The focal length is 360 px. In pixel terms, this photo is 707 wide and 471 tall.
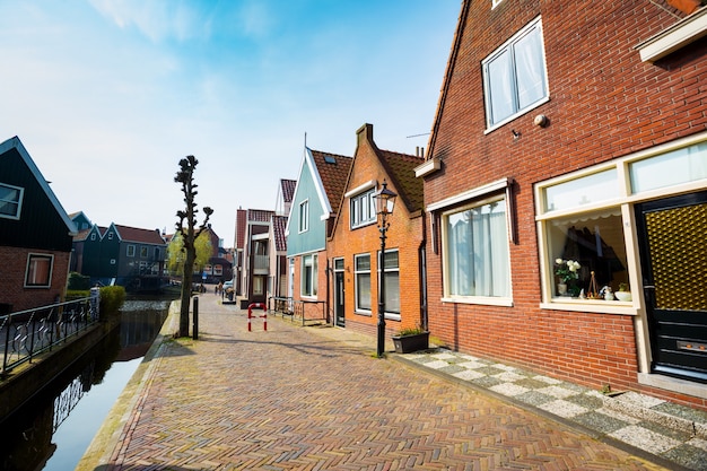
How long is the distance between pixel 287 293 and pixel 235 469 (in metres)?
18.7

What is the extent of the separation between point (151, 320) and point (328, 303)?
492 inches

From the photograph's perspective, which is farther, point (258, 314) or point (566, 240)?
point (258, 314)

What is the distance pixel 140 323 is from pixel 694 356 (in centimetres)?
2245

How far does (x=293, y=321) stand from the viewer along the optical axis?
54.9ft

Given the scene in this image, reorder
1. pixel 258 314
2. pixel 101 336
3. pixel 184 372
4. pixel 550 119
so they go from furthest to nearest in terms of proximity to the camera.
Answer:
pixel 258 314, pixel 101 336, pixel 184 372, pixel 550 119

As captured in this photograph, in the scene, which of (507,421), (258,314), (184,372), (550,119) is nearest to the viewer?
(507,421)

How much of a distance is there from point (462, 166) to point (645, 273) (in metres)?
4.42

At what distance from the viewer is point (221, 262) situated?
77.1m

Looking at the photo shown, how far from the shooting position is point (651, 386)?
4.87 metres

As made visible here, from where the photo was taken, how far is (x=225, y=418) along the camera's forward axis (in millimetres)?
5000

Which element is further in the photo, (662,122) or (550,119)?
(550,119)

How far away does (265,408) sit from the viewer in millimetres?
5375

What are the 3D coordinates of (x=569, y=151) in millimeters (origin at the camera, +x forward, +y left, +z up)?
(6129, -3668, 1418)

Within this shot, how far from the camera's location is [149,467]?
3697 millimetres

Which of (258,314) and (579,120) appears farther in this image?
(258,314)

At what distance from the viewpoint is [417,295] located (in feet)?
32.7

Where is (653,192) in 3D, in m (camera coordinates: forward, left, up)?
(4.98, -4.13, 0.59)

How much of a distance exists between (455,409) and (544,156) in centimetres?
463

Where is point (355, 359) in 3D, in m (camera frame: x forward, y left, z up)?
(8.58, -0.04, -2.95)

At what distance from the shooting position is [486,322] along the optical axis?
302 inches

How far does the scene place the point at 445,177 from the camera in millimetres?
9125

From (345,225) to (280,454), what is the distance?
36.4 feet
